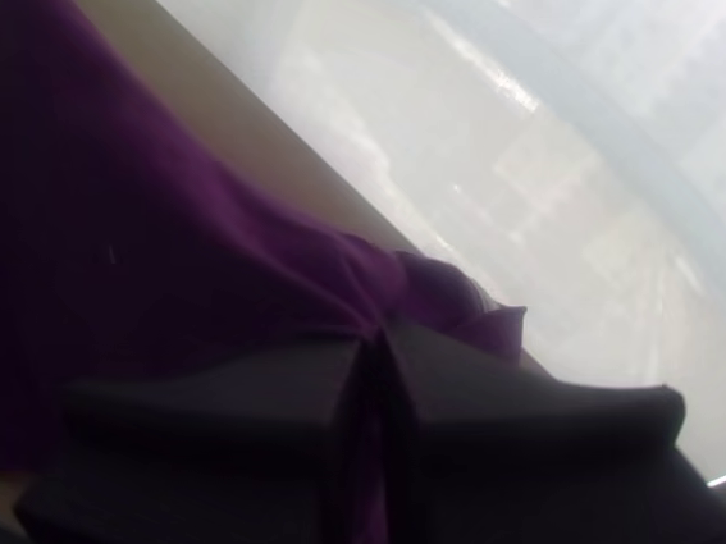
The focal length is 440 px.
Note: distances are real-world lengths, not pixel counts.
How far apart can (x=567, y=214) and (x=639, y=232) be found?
4.29 inches

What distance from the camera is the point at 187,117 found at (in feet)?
1.38

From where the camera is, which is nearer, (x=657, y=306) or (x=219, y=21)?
(x=657, y=306)

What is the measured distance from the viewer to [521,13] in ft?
1.51

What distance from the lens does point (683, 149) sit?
420 mm

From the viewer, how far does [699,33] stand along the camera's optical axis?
333mm

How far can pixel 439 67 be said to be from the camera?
57.2 cm

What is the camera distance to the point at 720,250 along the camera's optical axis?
0.44 meters

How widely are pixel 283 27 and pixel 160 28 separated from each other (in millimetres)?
271

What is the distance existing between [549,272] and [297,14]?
598 millimetres

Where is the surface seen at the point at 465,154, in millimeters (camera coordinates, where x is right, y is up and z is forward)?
(152, 172, 623)

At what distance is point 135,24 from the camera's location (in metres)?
0.46

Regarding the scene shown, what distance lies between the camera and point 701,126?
1.278ft

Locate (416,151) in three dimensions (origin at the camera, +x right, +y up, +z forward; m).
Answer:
(0.084, 0.188, 0.669)

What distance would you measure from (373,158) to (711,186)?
0.53 metres

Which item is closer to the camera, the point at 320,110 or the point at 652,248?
the point at 652,248

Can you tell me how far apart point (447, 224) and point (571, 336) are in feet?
0.92

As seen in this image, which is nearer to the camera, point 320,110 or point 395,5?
point 395,5

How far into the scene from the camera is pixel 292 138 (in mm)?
473

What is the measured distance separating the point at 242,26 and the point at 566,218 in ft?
2.23

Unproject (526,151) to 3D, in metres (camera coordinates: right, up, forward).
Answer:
(0.228, 0.163, 0.565)
